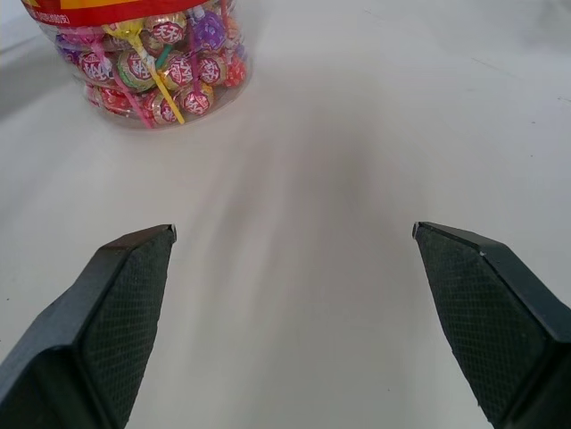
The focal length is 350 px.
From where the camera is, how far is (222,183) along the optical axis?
21.7 cm

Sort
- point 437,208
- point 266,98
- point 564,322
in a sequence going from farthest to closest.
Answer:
point 266,98, point 437,208, point 564,322

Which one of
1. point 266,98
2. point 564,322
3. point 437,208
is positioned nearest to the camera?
point 564,322

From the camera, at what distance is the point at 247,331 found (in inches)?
6.23

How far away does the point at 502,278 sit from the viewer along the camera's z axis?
66 mm

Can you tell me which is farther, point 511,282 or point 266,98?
point 266,98

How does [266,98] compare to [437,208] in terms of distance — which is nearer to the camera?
[437,208]

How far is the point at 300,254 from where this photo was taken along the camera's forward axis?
179mm

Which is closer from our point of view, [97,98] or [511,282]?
[511,282]

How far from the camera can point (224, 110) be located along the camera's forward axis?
0.264 metres

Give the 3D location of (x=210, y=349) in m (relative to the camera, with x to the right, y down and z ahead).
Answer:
(-0.030, 0.060, 0.154)

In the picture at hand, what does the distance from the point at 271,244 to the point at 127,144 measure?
0.469 feet

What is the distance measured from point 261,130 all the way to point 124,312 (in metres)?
0.193

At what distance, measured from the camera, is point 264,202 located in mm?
203

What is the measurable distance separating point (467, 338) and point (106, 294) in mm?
75

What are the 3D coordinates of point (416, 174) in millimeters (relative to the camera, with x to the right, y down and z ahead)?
(79, -22, 201)

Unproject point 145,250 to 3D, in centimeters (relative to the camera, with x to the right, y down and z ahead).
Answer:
(-3.0, 0.8, 8.0)

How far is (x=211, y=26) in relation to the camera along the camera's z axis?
22.6 cm

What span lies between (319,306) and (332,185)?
0.244ft

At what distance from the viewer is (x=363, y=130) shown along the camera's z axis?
0.750ft

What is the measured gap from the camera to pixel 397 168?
0.206 meters

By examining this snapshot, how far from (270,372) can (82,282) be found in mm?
102

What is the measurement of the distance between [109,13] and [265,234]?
0.150 metres
